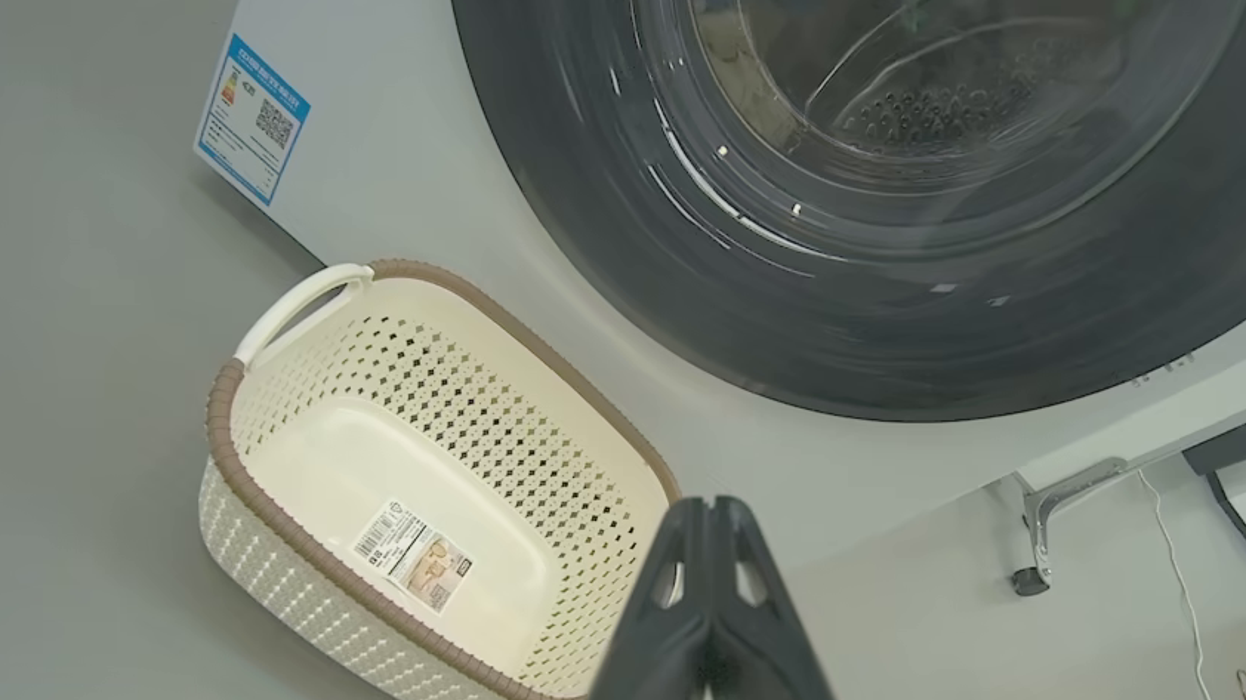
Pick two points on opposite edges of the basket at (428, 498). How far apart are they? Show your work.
Physical size: about 24.0 cm
Opposite edges: (320, 648), (542, 344)
Size in the image = sqrt((542 - 320)^2 + (648 - 344)^2) = 376 px
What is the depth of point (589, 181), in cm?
42.6
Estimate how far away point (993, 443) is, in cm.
49.2
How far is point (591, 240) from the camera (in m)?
0.44
